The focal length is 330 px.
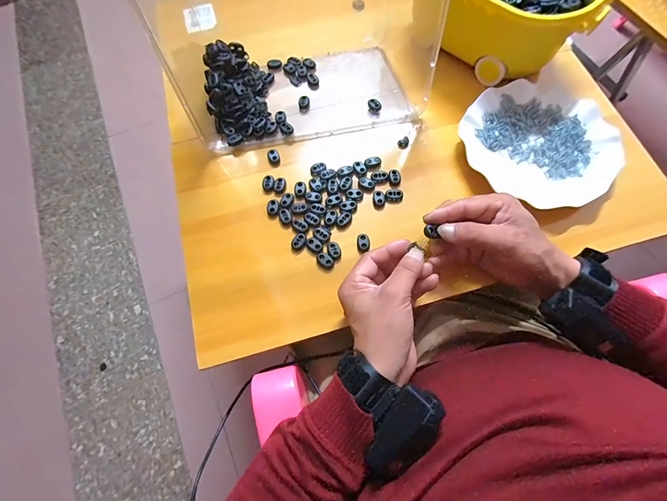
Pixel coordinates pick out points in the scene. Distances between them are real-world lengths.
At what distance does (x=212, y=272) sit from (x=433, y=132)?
333 millimetres

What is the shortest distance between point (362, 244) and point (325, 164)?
12.1 centimetres

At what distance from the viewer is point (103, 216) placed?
0.996 metres

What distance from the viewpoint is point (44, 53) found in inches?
51.06

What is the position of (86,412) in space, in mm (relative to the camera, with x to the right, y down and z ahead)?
(-586, 383, 786)

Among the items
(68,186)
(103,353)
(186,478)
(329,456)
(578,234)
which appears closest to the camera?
(329,456)

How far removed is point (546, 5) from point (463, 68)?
112 mm

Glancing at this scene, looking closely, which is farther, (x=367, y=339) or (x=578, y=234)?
(x=578, y=234)

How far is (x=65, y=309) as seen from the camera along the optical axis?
2.952ft

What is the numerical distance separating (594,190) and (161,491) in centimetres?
97.6

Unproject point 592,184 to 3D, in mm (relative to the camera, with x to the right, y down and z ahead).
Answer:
(310, -79, 397)

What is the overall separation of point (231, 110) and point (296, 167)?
117 millimetres

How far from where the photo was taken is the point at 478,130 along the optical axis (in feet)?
1.391

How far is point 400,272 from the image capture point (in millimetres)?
307

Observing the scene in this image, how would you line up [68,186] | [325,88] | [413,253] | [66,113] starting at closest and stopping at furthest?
[413,253], [325,88], [68,186], [66,113]

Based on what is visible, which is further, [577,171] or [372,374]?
[577,171]

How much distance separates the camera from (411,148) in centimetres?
43.6

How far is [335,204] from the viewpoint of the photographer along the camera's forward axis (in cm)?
40.7

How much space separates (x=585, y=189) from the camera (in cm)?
39.7

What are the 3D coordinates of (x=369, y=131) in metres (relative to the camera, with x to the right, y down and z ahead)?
(0.048, -0.160, 0.447)

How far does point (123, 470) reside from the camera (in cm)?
74.5

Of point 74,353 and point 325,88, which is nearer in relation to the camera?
point 325,88

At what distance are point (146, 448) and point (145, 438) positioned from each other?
0.020 meters
